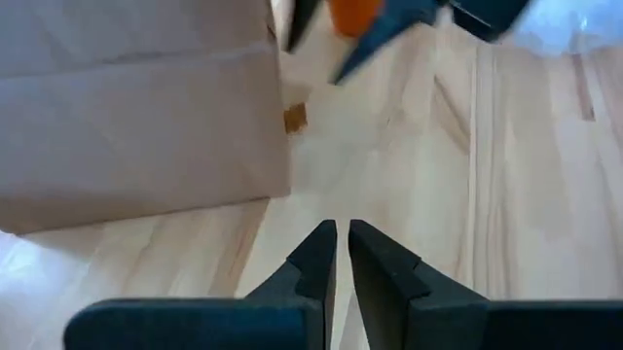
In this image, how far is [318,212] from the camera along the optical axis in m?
0.29

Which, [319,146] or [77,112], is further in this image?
[319,146]

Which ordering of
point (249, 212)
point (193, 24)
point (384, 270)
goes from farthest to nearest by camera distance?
point (249, 212), point (193, 24), point (384, 270)

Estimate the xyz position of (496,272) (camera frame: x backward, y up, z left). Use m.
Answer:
(-0.269, -0.082, -0.157)

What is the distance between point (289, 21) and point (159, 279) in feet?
0.75

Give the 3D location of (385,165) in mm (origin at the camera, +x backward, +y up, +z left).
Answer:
(-321, 12, -73)

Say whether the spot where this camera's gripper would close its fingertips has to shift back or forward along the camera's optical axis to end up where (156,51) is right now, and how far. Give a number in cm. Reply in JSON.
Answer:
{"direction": "forward", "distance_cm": 4.8}

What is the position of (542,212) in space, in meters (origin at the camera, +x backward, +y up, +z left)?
(-0.298, -0.033, -0.218)

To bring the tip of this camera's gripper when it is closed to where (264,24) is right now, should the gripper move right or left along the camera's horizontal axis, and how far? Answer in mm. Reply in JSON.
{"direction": "left", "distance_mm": 35}

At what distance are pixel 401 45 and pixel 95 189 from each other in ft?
1.25

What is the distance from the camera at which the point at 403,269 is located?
2.72 inches

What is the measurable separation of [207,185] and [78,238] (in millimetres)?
130

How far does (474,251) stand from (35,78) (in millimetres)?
329

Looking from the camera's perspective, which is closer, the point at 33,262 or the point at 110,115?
the point at 110,115

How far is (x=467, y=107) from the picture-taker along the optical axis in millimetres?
363

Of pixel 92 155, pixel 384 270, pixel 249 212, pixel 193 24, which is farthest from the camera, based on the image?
pixel 249 212

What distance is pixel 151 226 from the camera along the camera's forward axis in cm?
28.3

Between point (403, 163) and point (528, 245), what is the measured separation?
0.13 m

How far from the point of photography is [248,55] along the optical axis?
6.64 inches

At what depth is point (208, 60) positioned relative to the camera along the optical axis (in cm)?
16.7

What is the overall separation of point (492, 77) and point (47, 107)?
1.430ft

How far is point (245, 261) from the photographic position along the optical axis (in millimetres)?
271

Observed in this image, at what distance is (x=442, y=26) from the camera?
435mm

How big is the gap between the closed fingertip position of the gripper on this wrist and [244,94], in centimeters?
11.9

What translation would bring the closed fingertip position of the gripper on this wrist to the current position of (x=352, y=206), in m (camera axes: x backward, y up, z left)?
(-0.188, -0.008, -0.026)

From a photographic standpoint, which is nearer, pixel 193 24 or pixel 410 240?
pixel 193 24

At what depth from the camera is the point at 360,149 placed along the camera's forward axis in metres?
0.33
